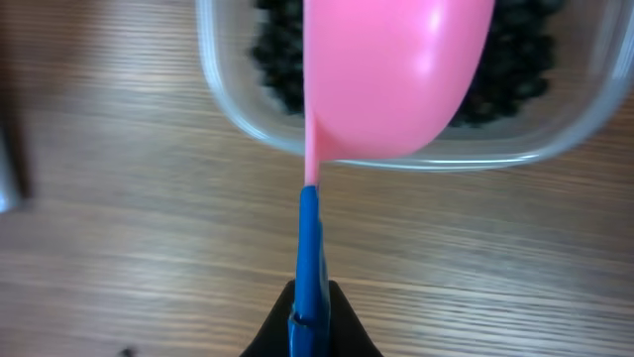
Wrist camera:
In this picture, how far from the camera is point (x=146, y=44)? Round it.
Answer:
0.20 m.
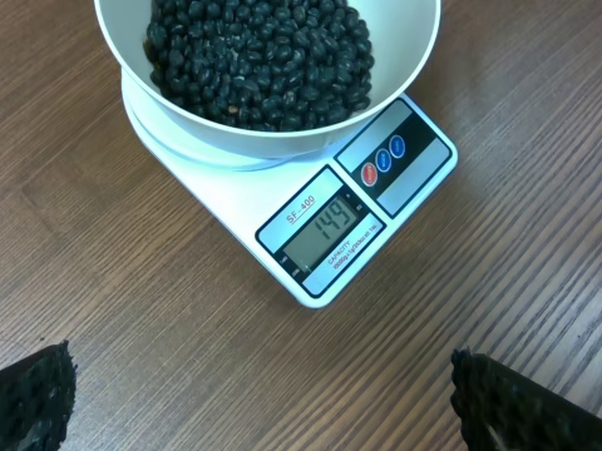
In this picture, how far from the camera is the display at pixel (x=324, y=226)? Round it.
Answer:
0.26 m.
